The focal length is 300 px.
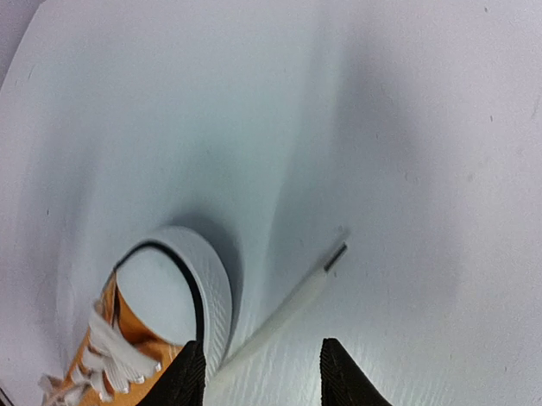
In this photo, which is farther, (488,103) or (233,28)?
(233,28)

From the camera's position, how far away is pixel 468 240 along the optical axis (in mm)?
136

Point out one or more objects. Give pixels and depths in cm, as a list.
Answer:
- white toe cap (166, 292): 13.8 cm

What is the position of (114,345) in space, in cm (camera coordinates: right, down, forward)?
(-8.4, 7.7, 13.3)

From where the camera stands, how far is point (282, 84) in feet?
0.597

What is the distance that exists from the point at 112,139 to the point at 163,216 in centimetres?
9.3

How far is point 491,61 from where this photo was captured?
0.140m

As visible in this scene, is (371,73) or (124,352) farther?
(371,73)

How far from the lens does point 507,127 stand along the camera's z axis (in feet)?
0.441

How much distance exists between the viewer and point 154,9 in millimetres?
239

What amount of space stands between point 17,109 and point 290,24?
1.357 feet

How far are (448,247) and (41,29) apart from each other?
623mm

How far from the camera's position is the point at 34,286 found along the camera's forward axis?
243 millimetres

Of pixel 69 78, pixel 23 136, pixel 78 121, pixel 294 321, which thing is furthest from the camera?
pixel 23 136

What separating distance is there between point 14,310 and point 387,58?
1.520 ft

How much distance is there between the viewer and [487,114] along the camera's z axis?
0.458 feet

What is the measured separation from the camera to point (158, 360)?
0.432 ft

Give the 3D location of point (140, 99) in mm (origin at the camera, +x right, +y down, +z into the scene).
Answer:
(-108, -86, 221)
